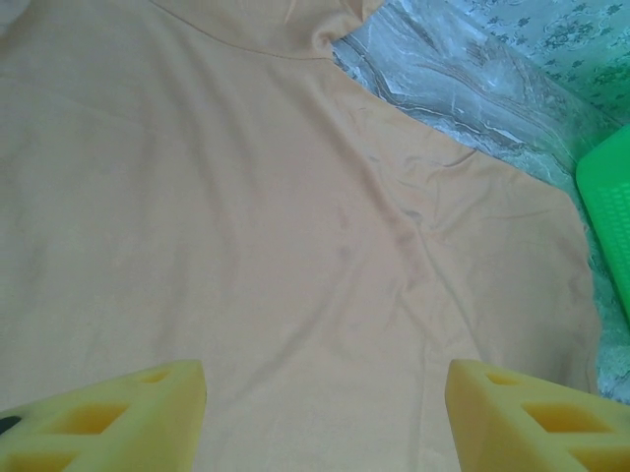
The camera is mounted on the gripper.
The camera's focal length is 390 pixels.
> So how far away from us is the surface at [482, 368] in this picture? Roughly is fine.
8 centimetres
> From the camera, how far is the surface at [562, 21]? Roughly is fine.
43 centimetres
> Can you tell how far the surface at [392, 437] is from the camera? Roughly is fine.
28 centimetres
